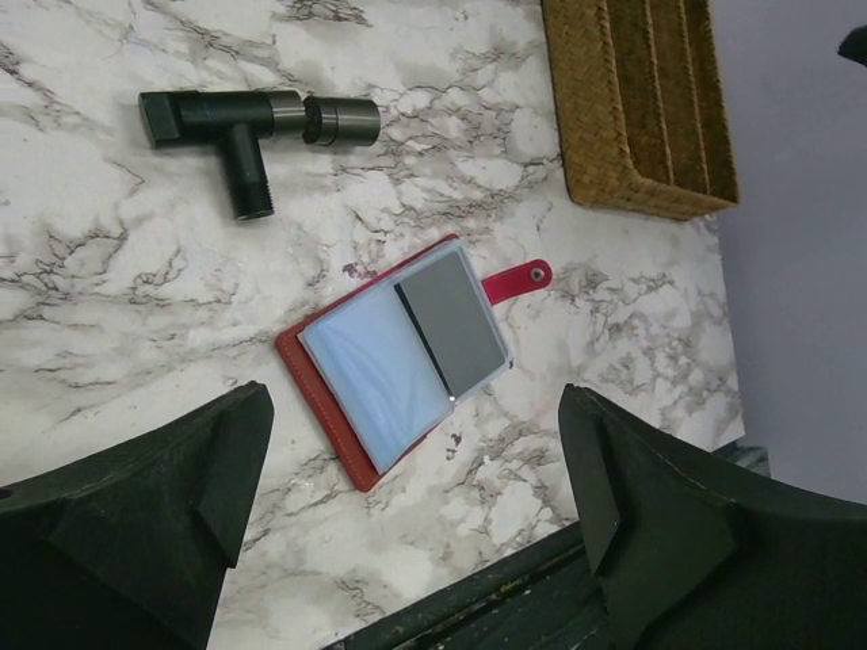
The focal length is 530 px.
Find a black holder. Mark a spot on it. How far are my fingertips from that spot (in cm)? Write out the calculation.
Where the fingertips would meet: pixel (413, 399), depth ≈ 14.9 cm
Black holder: pixel (230, 121), depth ≈ 25.8 cm
Ahead = object depth − fingertip depth = 25.8 − 14.9 = 10.9 cm
Right of the fingertips ≈ -9.5 cm
Down from the fingertips ≈ -12.2 cm
Straight-line distance = √(ahead² + right² + down²) = √(10.9² + (-9.5)² + (-12.2)²) = 18.9 cm
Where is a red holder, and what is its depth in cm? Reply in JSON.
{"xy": [531, 276], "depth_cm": 38.2}
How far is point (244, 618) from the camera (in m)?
0.261
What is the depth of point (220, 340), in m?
0.267
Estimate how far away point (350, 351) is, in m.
0.302
